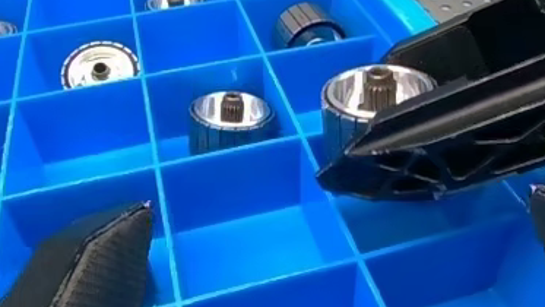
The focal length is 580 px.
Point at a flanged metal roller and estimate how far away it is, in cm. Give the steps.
Pixel: (225, 119)
Edge pixels: (191, 126), (273, 109)
Size in the image = sqrt((273 - 191)^2 + (126 - 109)^2) = 84 px
Physical size ≈ 3.3 cm
Depth = focal length * physical size / size in the image = 580 * 3.3 / 84 = 22.8 cm
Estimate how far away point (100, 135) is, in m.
0.240
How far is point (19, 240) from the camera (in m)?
0.186
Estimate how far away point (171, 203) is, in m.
0.203
